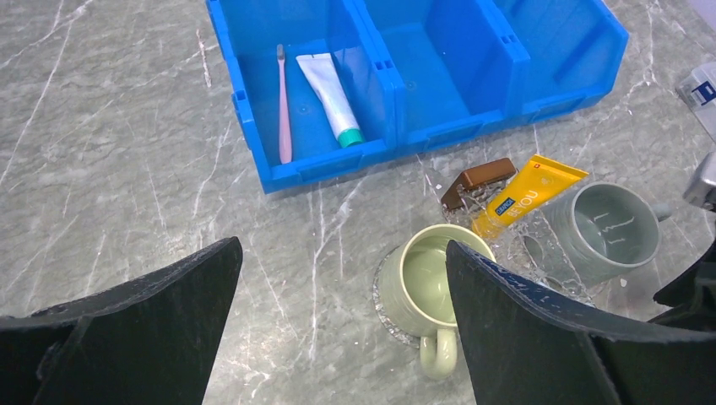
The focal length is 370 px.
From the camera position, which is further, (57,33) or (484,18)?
(57,33)

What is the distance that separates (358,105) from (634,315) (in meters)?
0.404

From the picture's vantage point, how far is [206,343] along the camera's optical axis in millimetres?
117

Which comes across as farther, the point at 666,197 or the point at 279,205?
the point at 666,197

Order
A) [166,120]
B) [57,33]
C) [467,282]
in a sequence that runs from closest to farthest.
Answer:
[467,282]
[166,120]
[57,33]

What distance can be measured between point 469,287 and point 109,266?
40.0cm

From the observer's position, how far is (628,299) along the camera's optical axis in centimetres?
42.0

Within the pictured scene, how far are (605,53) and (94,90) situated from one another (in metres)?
0.648

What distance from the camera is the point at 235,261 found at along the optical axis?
14.4cm

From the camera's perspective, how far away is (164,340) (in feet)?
0.300

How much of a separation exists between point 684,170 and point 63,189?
79.1 cm

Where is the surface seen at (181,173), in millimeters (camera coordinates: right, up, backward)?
(-207, 37, -429)

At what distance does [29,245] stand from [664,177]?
77.7 cm

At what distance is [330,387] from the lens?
358 millimetres

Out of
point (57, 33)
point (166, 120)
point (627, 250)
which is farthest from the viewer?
point (57, 33)

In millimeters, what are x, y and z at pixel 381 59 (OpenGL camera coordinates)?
(25, 151, -378)

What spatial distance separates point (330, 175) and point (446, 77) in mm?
238

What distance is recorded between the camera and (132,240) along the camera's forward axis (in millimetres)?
394

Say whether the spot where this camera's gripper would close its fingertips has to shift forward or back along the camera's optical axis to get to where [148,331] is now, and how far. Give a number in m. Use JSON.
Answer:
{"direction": "back", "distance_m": 0.064}

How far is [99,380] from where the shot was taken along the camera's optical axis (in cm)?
6.9

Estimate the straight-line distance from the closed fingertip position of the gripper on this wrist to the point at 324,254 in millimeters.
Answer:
263

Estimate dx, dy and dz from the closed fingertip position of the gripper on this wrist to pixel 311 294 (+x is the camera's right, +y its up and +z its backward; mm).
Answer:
(-42, -79, -241)

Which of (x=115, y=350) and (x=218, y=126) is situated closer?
(x=115, y=350)

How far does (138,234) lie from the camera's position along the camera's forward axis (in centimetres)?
39.7

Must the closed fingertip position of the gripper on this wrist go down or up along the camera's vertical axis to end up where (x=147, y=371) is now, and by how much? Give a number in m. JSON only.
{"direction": "down", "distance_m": 0.022}

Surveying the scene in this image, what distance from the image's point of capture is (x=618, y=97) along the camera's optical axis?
53.8cm

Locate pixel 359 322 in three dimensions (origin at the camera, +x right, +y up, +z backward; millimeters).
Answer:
(2, -124, -383)
